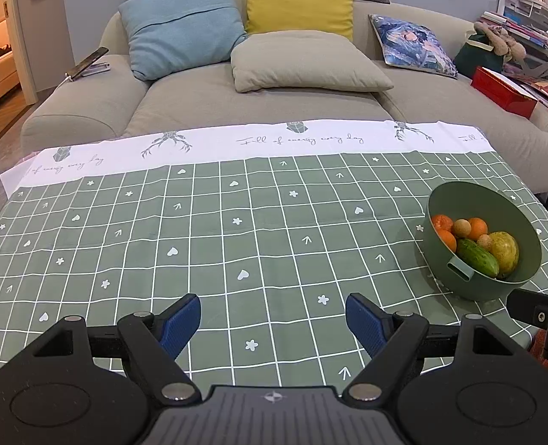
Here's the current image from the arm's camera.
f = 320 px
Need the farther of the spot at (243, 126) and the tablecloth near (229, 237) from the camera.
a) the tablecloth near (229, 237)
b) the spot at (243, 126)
b
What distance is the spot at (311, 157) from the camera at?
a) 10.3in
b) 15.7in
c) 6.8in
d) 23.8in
d
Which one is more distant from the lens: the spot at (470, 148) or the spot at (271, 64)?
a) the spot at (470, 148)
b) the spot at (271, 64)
b
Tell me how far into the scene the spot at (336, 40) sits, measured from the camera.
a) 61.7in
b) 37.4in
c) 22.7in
b
